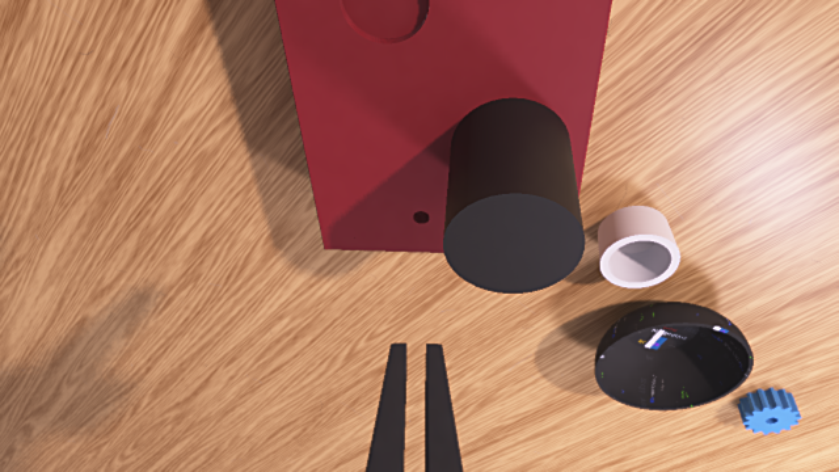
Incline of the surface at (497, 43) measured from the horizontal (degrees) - 0°
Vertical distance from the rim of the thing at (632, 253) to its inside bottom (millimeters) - 21 millimetres
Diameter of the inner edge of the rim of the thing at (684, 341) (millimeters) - 83 millimetres
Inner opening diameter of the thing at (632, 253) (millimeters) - 31 millimetres
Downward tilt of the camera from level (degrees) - 46°
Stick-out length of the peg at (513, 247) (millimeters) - 58 millimetres
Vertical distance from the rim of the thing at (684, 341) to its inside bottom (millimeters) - 31 millimetres
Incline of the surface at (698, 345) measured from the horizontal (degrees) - 36°
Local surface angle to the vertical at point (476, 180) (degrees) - 0°
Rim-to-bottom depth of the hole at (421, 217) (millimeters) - 6 millimetres
